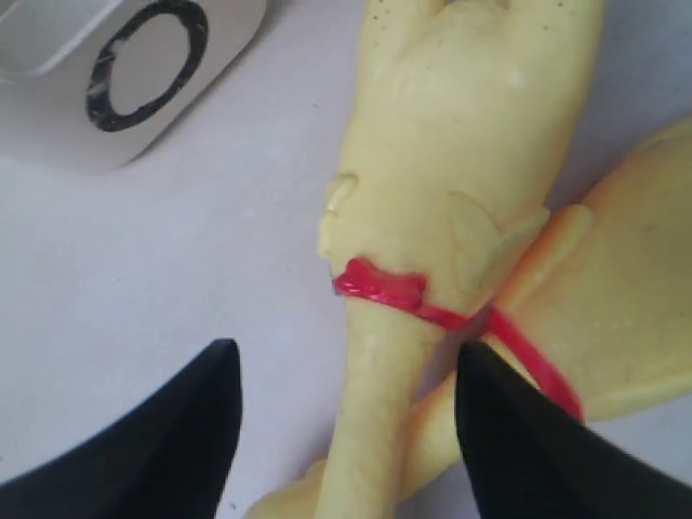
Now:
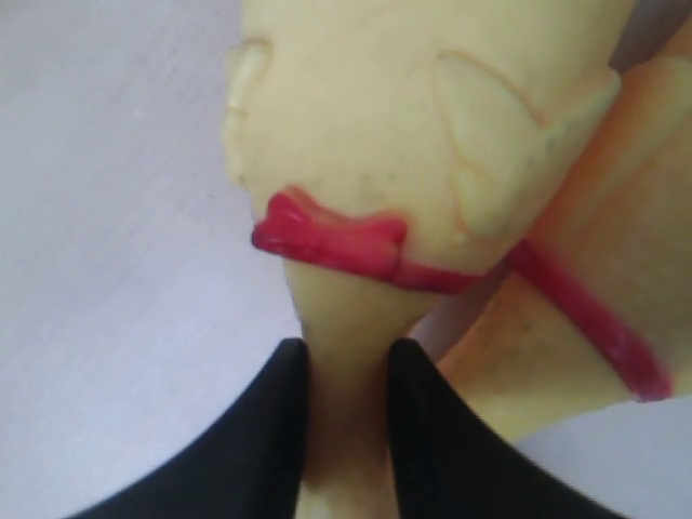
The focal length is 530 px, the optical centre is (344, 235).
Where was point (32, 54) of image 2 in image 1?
[183, 173]
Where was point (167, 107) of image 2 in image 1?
[264, 212]
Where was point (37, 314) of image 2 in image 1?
[155, 344]
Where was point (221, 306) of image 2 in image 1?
[283, 349]
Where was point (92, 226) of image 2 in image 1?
[203, 286]
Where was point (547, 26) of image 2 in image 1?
[493, 183]
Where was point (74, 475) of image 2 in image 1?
hidden
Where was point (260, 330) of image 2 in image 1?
[309, 368]
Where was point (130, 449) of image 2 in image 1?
hidden
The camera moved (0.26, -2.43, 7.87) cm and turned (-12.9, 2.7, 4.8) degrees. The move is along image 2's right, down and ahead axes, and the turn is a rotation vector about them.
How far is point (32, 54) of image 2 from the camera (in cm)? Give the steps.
In image 1: (183, 173)
Lens distortion: small
Without the rotation = (183, 173) rotated by (12.9, -2.7, -4.8) degrees = (136, 61)
Shift in x = 136 - 32 = 104 px
Pixels from centre = 136 - 344 = -208 px
Depth = (focal length * move right - pixels from centre * move ahead) / shift = (530 * 0.26 - (-208) * 7.87) / 104 = (137.8 - (-1636.96)) / 104 = 1774.76 / 104 = 17.1 cm
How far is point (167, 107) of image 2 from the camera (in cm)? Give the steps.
In image 1: (264, 212)
Lens distortion: small
Without the rotation = (264, 212) rotated by (12.9, -2.7, -4.8) degrees = (228, 97)
Shift in x = 228 - 167 = 61 px
Pixels from centre = 228 - 344 = -116 px
Depth = (focal length * move right - pixels from centre * move ahead) / shift = (530 * 0.26 - (-116) * 7.87) / 61 = (137.8 - (-912.92)) / 61 = 1050.72 / 61 = 17.2 cm
